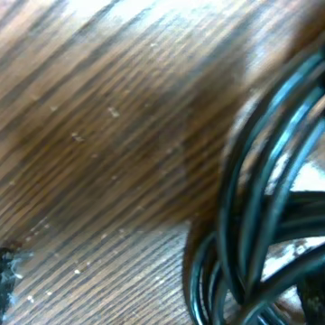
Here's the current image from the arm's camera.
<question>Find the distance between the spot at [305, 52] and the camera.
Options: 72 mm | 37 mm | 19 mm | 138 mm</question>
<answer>72 mm</answer>
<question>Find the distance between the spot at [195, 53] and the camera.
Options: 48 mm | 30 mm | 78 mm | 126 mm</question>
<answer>78 mm</answer>
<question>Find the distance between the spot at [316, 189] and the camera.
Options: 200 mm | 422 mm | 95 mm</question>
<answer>95 mm</answer>
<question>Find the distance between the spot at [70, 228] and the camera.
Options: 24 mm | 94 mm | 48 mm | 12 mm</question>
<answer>94 mm</answer>
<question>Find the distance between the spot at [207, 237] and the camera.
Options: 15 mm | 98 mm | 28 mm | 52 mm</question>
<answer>98 mm</answer>
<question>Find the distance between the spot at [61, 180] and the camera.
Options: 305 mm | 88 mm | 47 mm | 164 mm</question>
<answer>88 mm</answer>
